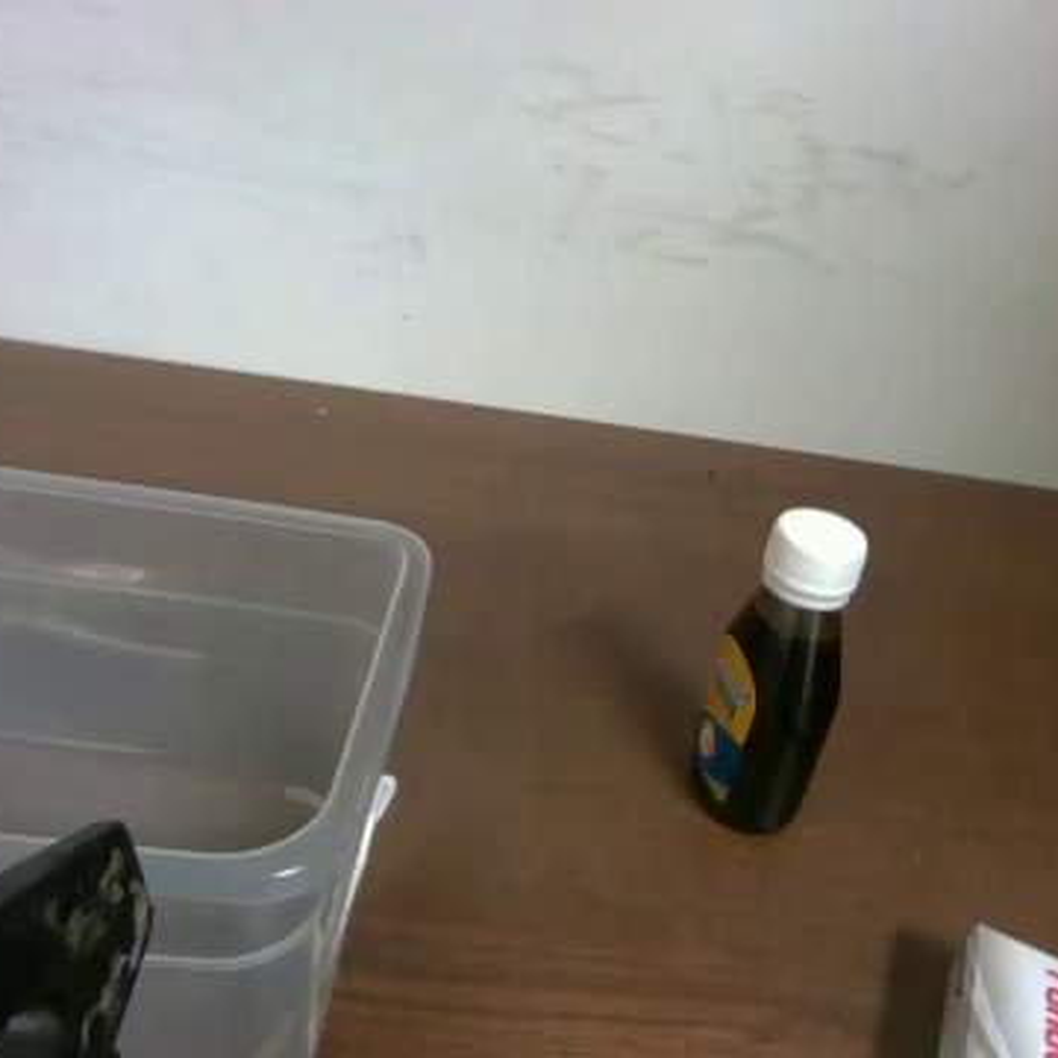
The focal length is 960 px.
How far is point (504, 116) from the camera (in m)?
0.55
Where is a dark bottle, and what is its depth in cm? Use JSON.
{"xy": [768, 718], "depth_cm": 31.3}
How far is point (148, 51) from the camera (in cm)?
52.5
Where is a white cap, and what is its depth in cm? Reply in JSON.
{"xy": [821, 545], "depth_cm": 29.4}
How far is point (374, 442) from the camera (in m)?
0.56
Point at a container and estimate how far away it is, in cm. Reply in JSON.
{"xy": [4, 656], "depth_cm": 29.6}
